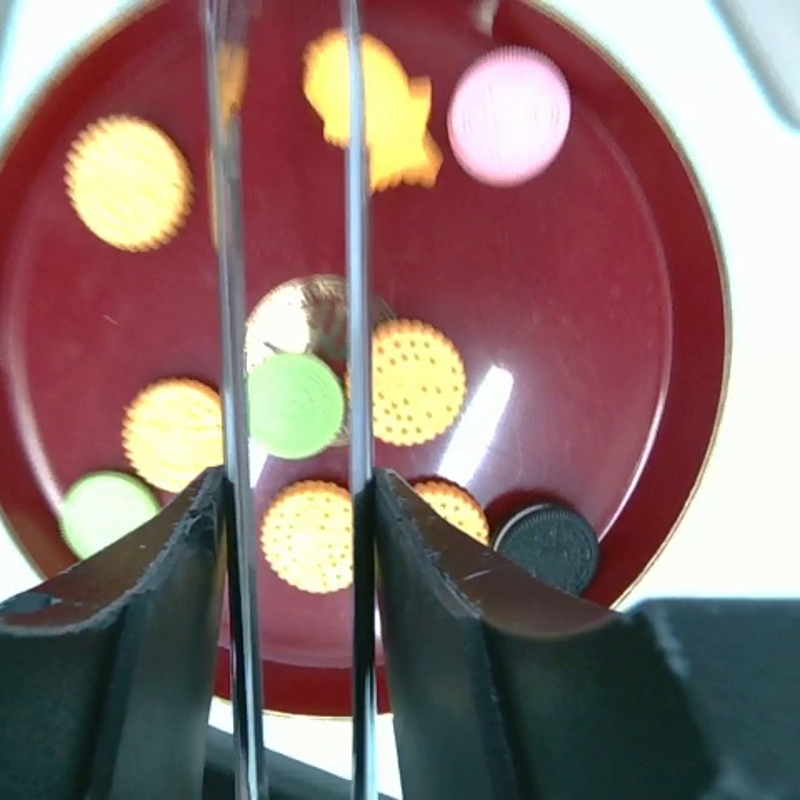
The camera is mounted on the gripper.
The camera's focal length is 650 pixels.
Suppose someone exchanges the positions of the green cookie near (294, 392) and the pink cookie near (509, 112); where would the green cookie near (294, 392) sit relative to the pink cookie near (509, 112) in the photo, left or right?
Answer: right
Of the two ends of the x-interval covering the pink cookie near (509, 112) and the green cookie near (294, 392), which, right or left, is set by the pink cookie near (509, 112)?
Answer: right
Splitting the image down the middle, would the left piece hold less or more of the red plate near (572, 282) than the right piece?
Answer: less
